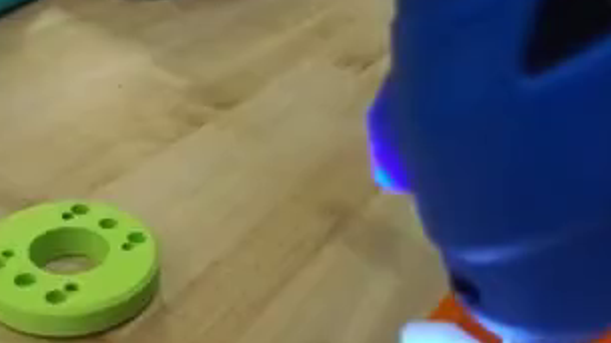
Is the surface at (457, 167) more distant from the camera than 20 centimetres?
No
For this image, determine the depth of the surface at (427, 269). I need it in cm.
Depth: 43.9 centimetres.
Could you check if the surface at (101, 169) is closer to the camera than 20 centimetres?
No
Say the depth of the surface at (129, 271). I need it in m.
Close to 0.374 metres.
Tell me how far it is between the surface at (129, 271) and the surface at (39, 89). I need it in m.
Looks like 0.232 metres.
